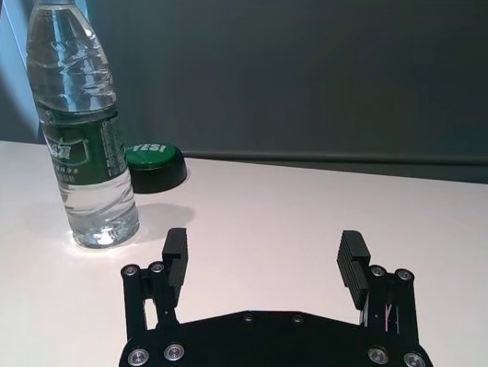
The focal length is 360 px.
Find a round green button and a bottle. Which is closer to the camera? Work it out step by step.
Round green button: pixel (146, 156), depth: about 42.7 cm
Bottle: pixel (70, 80), depth: about 25.9 cm
Compare the depths: 25.9 < 42.7
Closer: bottle
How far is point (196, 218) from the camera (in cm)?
37.7
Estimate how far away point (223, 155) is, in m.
0.822
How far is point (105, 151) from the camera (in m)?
0.294
